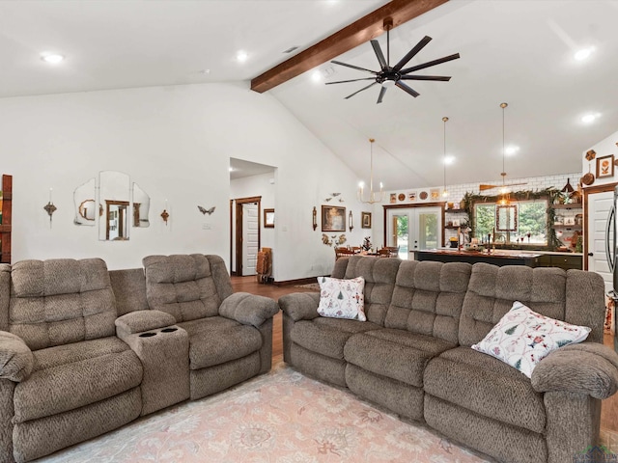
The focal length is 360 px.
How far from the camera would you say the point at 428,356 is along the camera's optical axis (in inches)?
87.8

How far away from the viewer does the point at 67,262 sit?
108 inches

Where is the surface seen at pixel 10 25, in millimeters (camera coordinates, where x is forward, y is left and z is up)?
(2551, 2129, 1468)

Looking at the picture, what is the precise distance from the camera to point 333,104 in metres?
6.84

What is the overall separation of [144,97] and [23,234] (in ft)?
8.03

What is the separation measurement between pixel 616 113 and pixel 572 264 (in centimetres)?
263

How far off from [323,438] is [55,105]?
4.93 metres

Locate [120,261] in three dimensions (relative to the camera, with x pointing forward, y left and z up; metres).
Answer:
(5.14, 2.71, -0.44)

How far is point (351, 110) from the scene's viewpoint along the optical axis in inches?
270

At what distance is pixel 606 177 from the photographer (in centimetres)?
568

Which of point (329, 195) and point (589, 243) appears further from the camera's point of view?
point (329, 195)

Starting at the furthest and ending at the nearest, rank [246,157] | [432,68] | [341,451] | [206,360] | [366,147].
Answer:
1. [366,147]
2. [246,157]
3. [432,68]
4. [206,360]
5. [341,451]

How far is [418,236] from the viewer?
30.9 ft

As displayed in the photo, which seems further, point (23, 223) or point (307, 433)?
point (23, 223)

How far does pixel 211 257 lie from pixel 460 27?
4.09 m

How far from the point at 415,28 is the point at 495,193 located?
189 inches

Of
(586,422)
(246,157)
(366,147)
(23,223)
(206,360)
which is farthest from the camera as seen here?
(366,147)

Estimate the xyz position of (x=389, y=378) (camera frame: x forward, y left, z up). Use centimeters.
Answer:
(235, -53, -97)

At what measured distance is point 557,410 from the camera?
168 cm

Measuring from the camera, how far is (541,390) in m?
1.71

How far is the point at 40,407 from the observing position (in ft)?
6.01

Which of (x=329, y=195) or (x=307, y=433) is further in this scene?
(x=329, y=195)

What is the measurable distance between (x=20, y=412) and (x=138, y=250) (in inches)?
147
